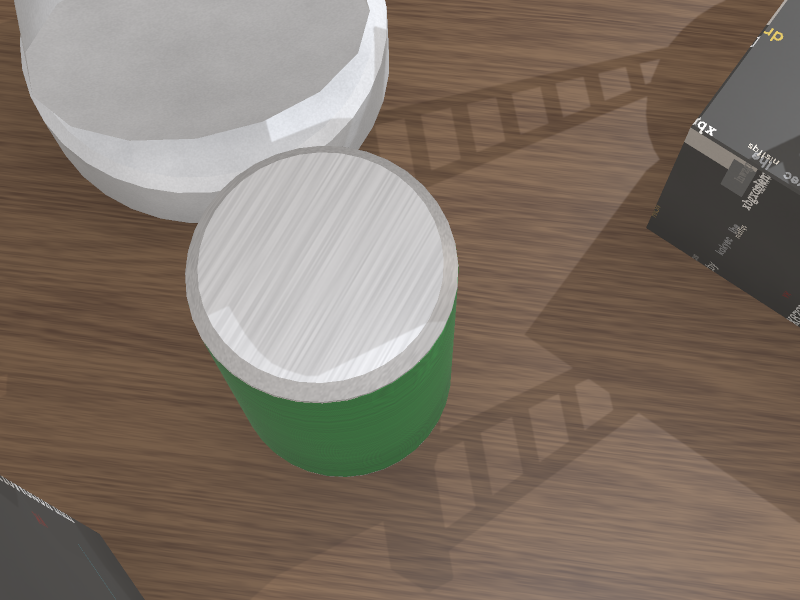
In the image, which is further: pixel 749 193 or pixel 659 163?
pixel 659 163

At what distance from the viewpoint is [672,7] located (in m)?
0.478

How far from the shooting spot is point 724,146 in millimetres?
369

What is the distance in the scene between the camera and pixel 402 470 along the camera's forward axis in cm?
42.0

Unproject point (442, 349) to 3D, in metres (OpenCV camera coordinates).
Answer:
(0.012, 0.014, 0.342)

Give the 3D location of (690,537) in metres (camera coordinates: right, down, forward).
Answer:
(0.097, 0.080, 0.410)

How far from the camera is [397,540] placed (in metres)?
0.412

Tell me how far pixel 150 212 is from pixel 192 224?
1.6cm

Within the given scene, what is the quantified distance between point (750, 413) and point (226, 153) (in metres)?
0.202

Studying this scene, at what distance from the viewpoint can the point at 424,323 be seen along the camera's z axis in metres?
0.321

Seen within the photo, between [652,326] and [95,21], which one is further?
[652,326]

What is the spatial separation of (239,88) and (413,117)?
0.097 m

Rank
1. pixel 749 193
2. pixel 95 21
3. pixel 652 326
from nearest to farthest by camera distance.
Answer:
pixel 95 21
pixel 749 193
pixel 652 326

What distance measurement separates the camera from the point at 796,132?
14.55 inches

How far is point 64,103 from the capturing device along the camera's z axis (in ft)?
1.198

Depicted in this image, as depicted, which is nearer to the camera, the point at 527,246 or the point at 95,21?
the point at 95,21

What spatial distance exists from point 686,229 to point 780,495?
96mm

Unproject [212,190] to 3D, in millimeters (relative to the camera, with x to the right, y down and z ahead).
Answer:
(-65, -38, 421)

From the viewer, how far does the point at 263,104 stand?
397mm

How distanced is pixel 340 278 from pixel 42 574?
4.15 inches

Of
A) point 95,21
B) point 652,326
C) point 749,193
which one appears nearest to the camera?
point 95,21

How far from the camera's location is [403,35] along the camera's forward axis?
0.476 m

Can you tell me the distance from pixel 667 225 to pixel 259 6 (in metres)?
0.171
